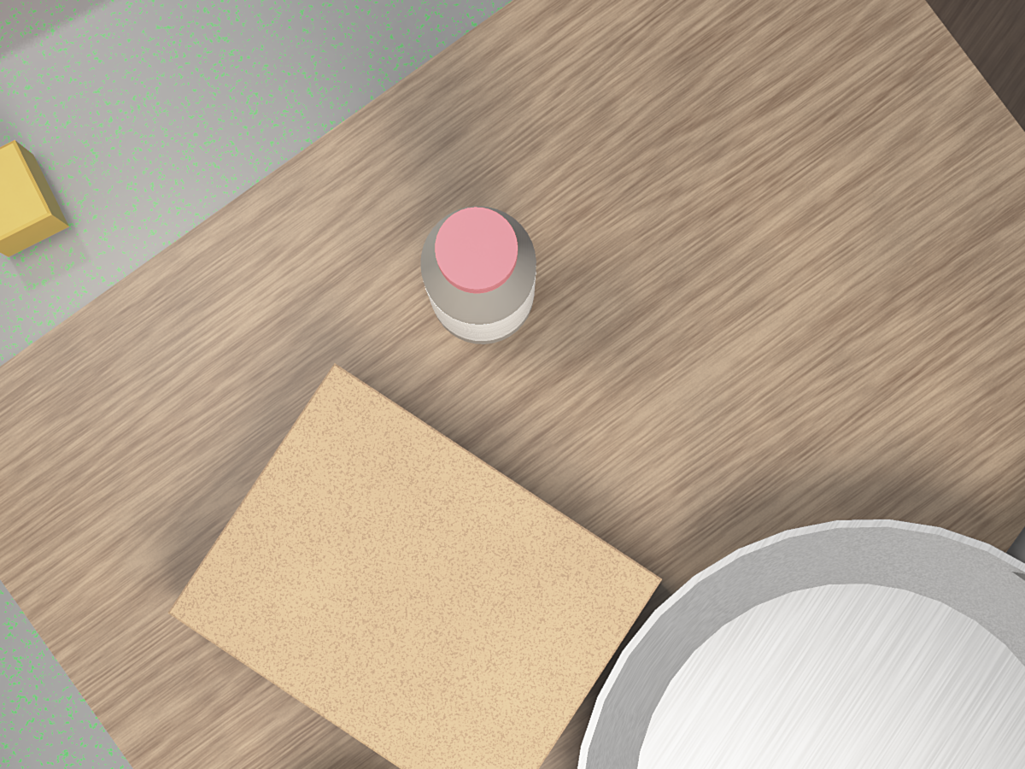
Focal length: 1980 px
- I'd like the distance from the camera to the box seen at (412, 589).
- 0.80 m
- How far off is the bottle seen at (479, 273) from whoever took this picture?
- 0.72 m
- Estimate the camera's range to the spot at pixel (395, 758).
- 0.80 m
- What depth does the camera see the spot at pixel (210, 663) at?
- 0.84 m
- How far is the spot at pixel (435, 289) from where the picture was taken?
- 0.75 m
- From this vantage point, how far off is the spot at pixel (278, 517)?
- 0.80 m
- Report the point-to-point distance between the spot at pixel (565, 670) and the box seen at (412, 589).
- 0.07 m
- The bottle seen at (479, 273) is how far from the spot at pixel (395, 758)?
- 0.21 m
